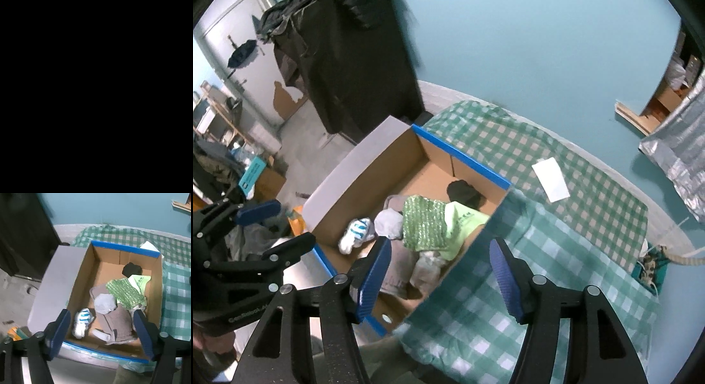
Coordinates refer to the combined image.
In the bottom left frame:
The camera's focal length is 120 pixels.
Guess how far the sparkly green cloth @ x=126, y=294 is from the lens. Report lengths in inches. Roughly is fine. approx. 13 in
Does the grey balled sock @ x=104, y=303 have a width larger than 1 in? yes
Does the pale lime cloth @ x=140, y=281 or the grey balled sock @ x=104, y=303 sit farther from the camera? the pale lime cloth
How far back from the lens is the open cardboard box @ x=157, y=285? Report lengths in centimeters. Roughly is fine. approx. 32 cm
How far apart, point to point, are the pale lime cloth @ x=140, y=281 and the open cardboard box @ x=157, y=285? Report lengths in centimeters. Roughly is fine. approx. 7 cm
